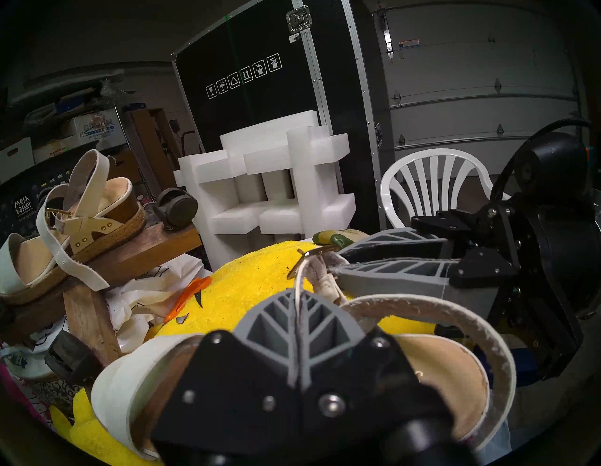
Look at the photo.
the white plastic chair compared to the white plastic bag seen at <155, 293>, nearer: white plastic bag
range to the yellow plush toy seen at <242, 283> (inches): 12.0
